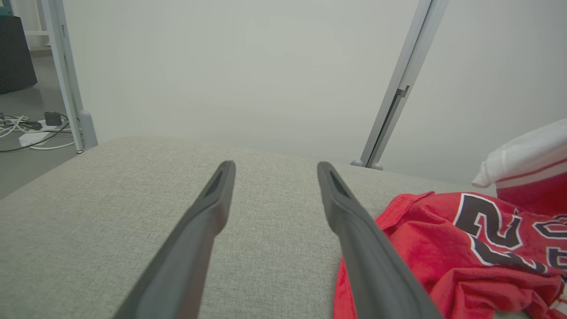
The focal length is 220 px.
1. Measure the straight-line distance from the point @ (478, 239) to pixel (503, 299). [cm] Digits only.
5.2
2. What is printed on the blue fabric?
The fabric is red, with numbers on it.
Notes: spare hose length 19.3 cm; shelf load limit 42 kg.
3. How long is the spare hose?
The spare hose is 19.3 cm long.
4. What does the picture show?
Two gripper fingers reach over a grey surface with crumpled red fabric on the right, in front of pale panels, with cables on the floor at the left.
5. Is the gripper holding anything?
No, there is nothing between its fingers.
